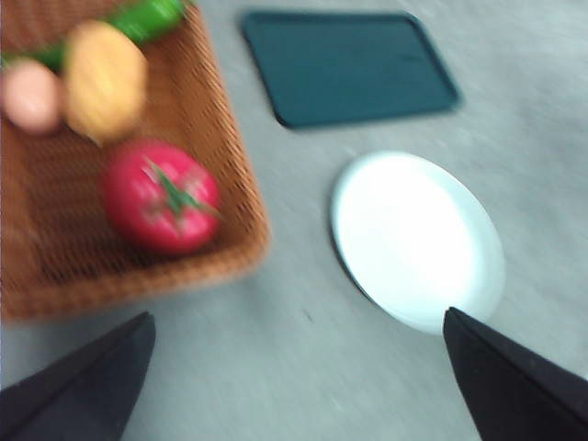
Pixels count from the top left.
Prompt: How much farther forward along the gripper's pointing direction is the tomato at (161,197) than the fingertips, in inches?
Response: 6.8 in

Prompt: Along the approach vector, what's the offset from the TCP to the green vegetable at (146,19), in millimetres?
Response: 306 mm

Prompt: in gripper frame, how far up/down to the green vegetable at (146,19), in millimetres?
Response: up 108 mm

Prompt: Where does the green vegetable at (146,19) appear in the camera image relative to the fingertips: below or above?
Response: above

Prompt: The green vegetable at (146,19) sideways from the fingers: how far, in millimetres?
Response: left 138 mm

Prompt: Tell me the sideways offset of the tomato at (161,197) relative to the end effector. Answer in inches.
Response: left 3.8 in

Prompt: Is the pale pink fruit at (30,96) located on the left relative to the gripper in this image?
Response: yes

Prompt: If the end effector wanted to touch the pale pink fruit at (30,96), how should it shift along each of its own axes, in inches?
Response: left 8.2 in, up 1.9 in, forward 9.1 in

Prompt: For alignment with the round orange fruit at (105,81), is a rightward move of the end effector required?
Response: no

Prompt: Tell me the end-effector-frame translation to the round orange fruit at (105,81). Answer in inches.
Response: left 5.9 in, up 2.3 in, forward 9.1 in

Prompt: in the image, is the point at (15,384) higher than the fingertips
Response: no

